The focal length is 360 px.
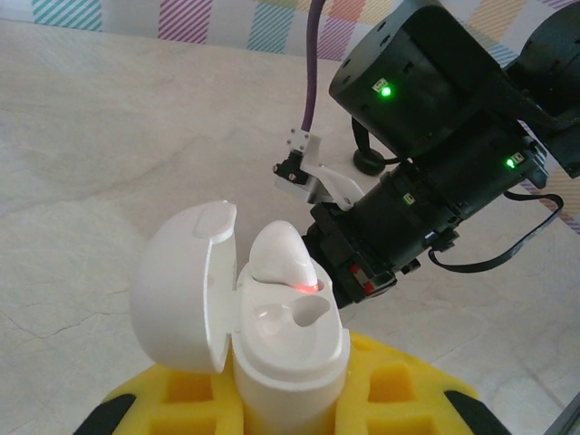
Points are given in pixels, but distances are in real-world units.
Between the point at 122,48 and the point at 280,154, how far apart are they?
296mm

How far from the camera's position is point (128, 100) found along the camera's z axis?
0.445 m

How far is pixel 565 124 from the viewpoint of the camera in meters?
0.171

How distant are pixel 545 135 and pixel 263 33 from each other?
0.639 metres

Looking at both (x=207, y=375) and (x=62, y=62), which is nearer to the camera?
(x=207, y=375)

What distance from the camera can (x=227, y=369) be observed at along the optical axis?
67 mm

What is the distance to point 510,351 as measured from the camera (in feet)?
1.210

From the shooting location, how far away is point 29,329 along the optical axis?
0.769ft

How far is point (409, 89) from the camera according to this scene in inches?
7.09

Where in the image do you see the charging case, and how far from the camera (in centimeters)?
(281, 353), 6.1 centimeters

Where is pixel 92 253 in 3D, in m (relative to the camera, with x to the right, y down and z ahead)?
(-0.156, 0.028, 0.287)

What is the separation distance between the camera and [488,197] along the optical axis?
210 mm

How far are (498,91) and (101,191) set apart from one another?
322mm

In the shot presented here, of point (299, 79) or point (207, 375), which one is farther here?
point (299, 79)

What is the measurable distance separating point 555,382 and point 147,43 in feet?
2.288

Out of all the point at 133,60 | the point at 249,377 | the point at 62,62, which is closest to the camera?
the point at 249,377

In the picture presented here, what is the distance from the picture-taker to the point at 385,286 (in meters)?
0.239

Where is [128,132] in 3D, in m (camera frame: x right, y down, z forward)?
(-0.178, -0.098, 0.403)
